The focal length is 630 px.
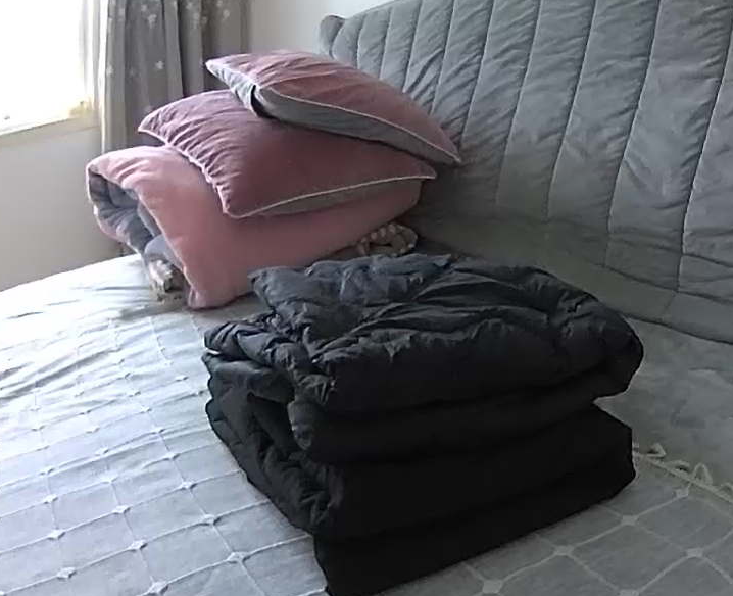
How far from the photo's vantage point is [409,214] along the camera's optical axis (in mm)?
1353

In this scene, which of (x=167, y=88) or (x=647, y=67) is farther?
(x=167, y=88)

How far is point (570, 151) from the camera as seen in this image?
97.3 centimetres

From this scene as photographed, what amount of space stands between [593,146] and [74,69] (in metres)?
2.181

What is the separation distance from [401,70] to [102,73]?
1.411 meters

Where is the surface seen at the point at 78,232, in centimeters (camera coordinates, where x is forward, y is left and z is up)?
(235.2, 115.9, 31.1)

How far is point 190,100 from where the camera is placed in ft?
4.374

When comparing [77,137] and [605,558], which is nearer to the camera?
[605,558]

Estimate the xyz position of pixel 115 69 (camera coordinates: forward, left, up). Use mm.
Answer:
(2207, 980, 918)

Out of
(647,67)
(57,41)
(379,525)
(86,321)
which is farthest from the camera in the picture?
(57,41)

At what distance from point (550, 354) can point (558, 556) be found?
151 millimetres

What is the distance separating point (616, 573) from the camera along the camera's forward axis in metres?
0.382

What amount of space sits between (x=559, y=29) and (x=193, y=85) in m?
1.835

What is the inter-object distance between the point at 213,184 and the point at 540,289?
690 mm

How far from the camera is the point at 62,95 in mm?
2283

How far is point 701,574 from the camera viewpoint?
36.5 cm

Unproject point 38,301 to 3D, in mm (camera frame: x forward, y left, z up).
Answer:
(1263, 725, 27)

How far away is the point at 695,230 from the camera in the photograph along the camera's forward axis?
781mm

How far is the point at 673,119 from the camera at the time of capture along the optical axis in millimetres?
792

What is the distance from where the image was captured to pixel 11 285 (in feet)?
7.225

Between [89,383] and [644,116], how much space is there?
86.3 cm

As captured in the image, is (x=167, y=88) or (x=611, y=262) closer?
(x=611, y=262)

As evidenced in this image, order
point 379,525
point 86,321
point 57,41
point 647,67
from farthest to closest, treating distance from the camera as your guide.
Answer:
point 57,41 > point 86,321 > point 647,67 > point 379,525
